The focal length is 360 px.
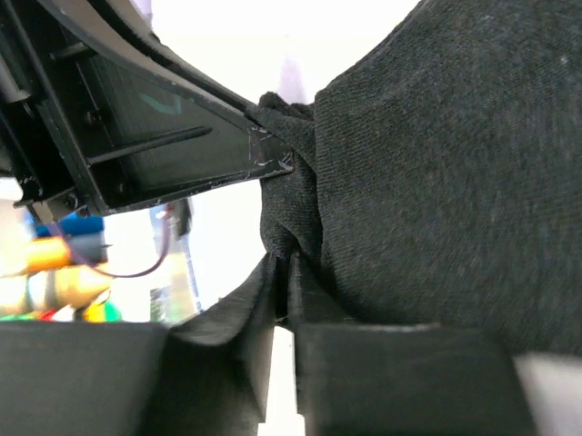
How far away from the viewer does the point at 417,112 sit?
96 mm

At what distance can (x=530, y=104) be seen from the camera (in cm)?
7.4

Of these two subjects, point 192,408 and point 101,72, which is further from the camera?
point 101,72

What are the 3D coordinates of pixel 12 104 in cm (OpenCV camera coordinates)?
(-10.6, -4.2, 13.1)

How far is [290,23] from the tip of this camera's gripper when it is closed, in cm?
10.7

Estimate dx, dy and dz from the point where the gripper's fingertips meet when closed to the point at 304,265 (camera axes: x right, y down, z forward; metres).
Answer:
(0.007, -0.001, -0.023)

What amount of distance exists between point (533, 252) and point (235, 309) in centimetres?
6.7

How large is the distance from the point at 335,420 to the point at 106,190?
0.483 feet

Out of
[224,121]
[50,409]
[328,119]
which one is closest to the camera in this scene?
[50,409]

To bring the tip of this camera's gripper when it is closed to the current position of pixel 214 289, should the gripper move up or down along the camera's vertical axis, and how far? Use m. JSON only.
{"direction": "down", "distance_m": 0.054}

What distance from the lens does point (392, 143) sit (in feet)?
0.338

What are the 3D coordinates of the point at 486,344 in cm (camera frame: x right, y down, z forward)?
(1.8, 1.2, 3.3)

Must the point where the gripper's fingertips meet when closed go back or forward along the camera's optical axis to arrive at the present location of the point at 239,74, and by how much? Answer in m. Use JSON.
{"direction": "forward", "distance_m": 0.077}

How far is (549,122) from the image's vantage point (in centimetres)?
7.1

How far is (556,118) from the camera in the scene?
0.228 ft

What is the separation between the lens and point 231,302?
0.091 m

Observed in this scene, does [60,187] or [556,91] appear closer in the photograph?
[556,91]

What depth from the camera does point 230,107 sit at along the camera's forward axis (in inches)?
5.42

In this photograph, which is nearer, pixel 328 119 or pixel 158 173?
pixel 328 119

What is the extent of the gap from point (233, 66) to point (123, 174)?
0.390ft

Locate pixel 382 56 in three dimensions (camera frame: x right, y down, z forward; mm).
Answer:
(25, -48, 107)

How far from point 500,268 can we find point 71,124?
0.493ft

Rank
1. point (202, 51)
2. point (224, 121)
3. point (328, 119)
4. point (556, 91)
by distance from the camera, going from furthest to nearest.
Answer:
point (202, 51) > point (224, 121) > point (328, 119) > point (556, 91)

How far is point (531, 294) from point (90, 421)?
0.267 feet

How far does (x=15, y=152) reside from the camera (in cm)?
13.4

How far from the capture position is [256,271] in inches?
4.70
